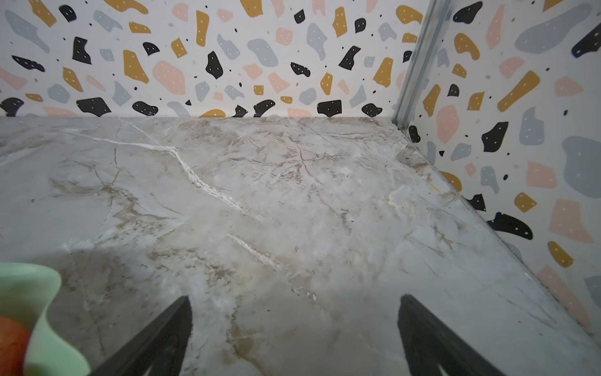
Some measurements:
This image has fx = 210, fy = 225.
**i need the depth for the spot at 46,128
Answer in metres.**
0.366 m

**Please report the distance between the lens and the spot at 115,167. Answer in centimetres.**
29.6 cm

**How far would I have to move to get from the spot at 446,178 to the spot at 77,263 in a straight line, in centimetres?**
51.7 cm

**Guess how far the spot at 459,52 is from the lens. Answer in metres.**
0.352 m

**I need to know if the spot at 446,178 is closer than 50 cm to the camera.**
yes

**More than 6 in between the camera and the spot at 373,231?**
yes

